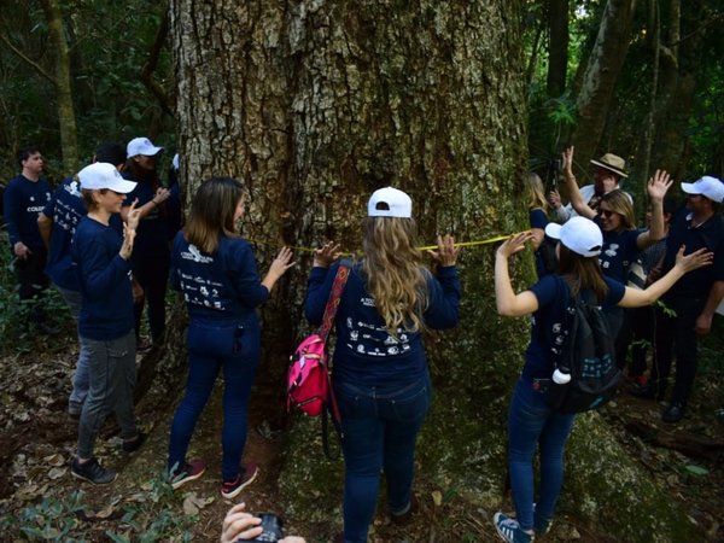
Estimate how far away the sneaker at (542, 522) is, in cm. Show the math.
Edges: (538, 503), (540, 535)
True span across the line of sight ≈ 21.2 cm
Apparent span = √((540 − 538)² + (535 − 503)²) = 32 px
Focal length ≈ 570 px
Distance from the camera = focal length × true span ÷ apparent span = 570 × 21.2 ÷ 32 = 377.6 cm
